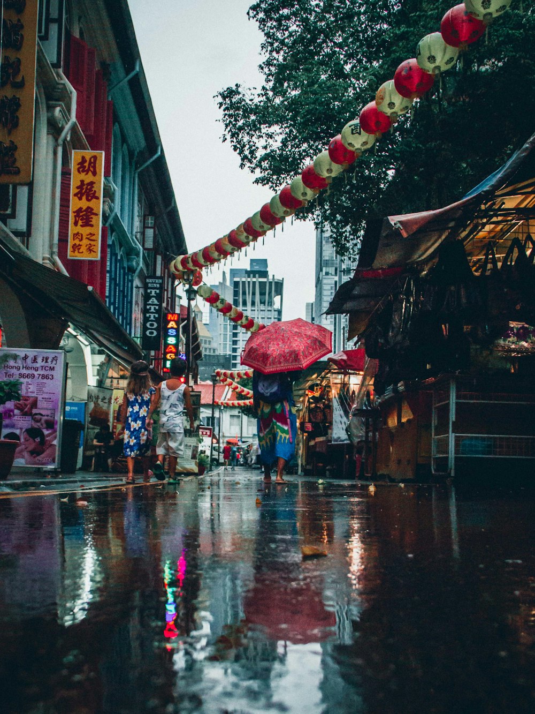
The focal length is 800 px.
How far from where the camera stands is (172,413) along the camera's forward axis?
37.5ft

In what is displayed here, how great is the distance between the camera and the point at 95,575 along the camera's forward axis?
8.44 feet

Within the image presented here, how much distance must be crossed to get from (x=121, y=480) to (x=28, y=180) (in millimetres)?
4720

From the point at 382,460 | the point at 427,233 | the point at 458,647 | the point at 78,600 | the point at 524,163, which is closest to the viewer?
the point at 458,647

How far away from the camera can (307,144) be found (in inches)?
826

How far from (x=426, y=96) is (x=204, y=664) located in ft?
41.9

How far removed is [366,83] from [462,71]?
434cm

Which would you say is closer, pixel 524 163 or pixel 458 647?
pixel 458 647

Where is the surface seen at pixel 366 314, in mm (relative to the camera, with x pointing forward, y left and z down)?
(13164, -1631, -694)

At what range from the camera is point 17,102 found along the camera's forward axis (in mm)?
11492

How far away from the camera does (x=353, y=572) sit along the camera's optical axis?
273 centimetres

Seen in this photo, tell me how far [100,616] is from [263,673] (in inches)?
25.1

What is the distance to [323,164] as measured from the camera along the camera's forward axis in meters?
12.4

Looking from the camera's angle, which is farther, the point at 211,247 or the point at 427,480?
the point at 211,247

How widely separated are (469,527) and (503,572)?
65.6 inches

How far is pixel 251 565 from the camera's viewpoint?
114 inches

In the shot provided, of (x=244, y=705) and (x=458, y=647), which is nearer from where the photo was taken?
(x=244, y=705)

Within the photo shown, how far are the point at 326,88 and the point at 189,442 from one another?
940 cm

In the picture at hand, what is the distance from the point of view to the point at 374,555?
3.21 metres

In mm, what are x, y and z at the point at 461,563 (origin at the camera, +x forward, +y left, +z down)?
(2975, -720, 767)

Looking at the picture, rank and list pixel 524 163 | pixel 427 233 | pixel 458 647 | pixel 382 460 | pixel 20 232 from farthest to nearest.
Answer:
pixel 382 460, pixel 20 232, pixel 427 233, pixel 524 163, pixel 458 647

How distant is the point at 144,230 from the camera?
3072 centimetres

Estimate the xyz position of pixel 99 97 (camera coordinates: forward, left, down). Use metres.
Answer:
(21.14, 4.43, -6.83)
